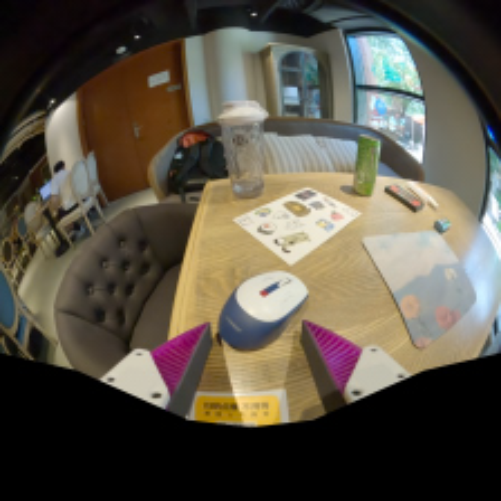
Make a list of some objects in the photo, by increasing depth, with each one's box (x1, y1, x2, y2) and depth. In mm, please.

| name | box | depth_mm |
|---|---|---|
| yellow sign card | [188, 391, 289, 427] | 139 |
| blue and white mouse | [219, 271, 309, 351] | 187 |
| clear plastic cup | [217, 101, 268, 199] | 305 |
| green can | [353, 134, 380, 197] | 343 |
| white sticker sheet | [233, 188, 360, 266] | 344 |
| brown tufted armchair | [54, 204, 197, 378] | 463 |
| black backpack | [168, 132, 228, 201] | 1054 |
| striped cushion | [264, 132, 333, 174] | 1065 |
| striped cushion | [315, 136, 358, 172] | 1102 |

